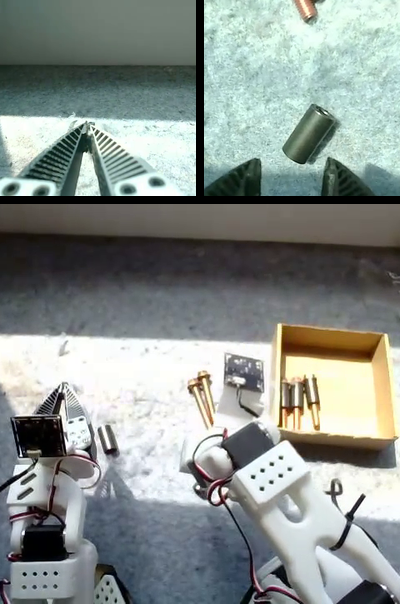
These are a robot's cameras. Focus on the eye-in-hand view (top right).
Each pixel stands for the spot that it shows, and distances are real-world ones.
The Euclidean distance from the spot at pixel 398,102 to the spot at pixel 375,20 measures 5 cm.
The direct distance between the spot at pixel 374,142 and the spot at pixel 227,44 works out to 11 cm.
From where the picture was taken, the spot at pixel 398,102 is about 18 cm away.
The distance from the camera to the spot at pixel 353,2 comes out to 17 cm.
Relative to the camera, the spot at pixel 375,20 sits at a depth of 17 cm.
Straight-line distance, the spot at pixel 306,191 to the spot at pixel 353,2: 12 cm.
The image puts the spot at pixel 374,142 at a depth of 18 cm.
